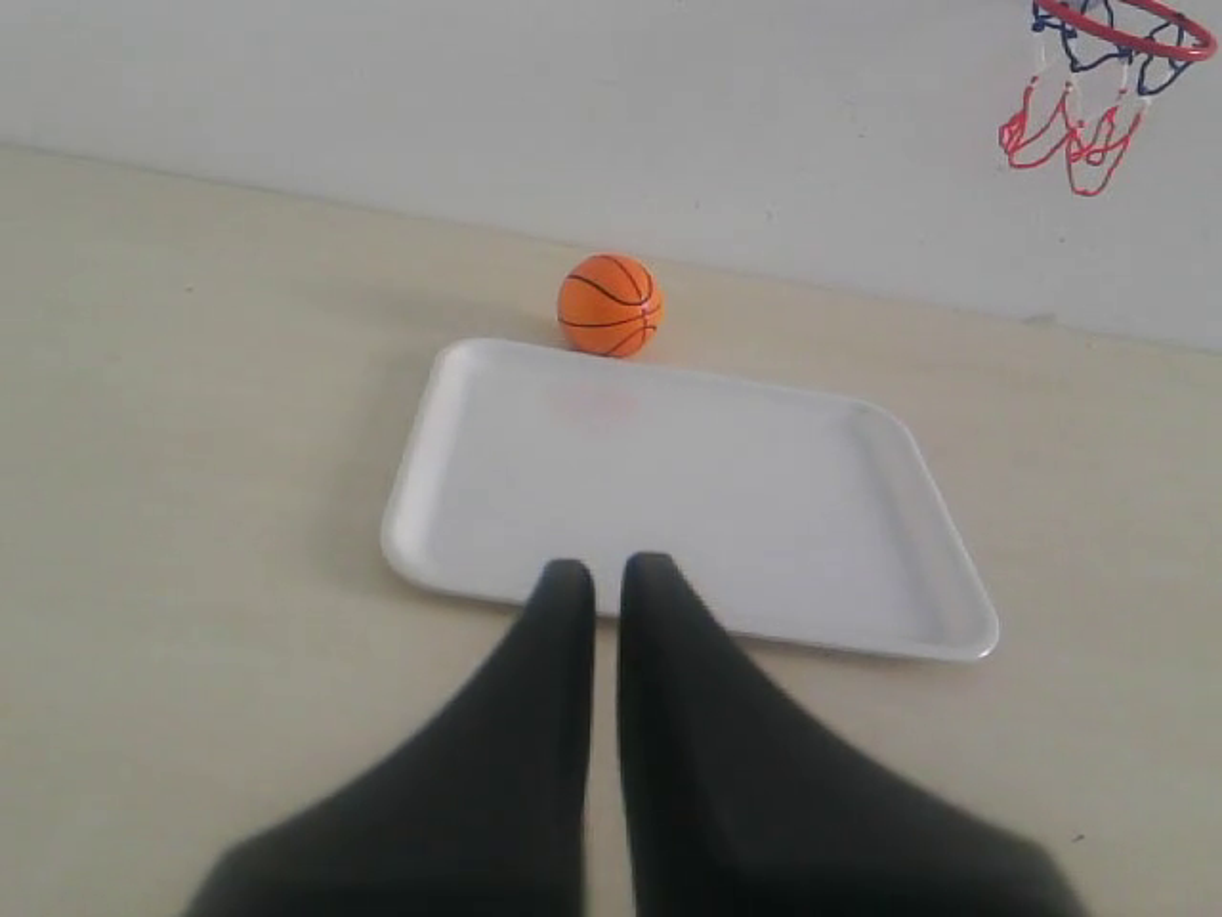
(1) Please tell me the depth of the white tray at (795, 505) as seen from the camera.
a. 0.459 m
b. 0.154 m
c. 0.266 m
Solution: a. 0.459 m
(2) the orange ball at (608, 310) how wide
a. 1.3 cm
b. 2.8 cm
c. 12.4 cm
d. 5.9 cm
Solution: d. 5.9 cm
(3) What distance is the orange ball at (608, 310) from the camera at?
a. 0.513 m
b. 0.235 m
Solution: a. 0.513 m
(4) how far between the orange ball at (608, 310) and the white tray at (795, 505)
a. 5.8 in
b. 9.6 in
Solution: a. 5.8 in
